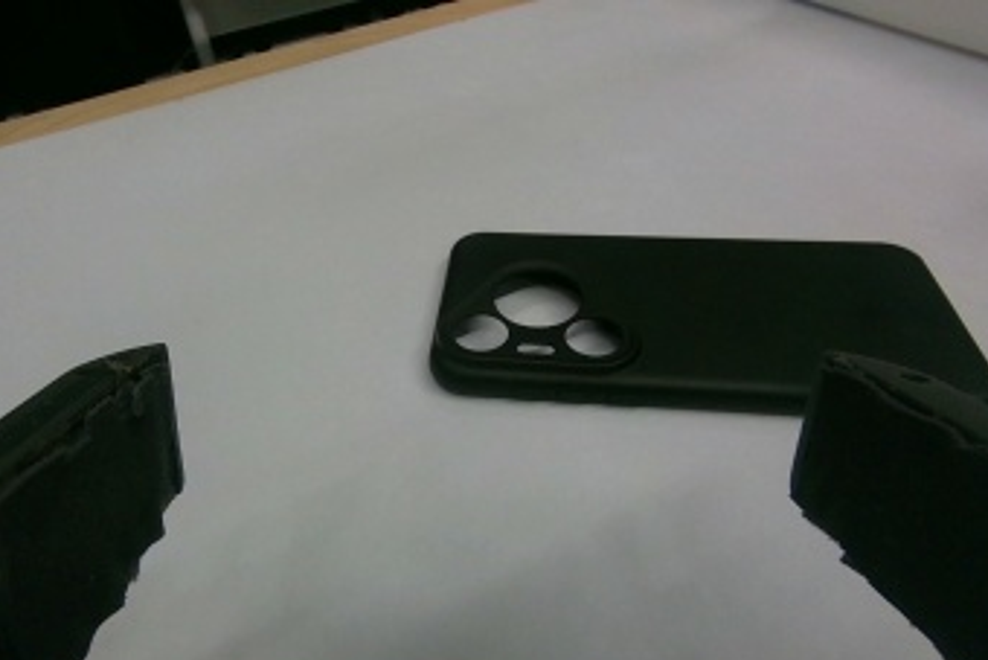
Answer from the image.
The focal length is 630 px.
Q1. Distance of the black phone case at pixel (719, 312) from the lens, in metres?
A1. The camera is separated from the black phone case at pixel (719, 312) by 0.204 m.

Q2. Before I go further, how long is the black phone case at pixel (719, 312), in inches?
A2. Based on the photo, the length of the black phone case at pixel (719, 312) is estimated at 6.4 in.

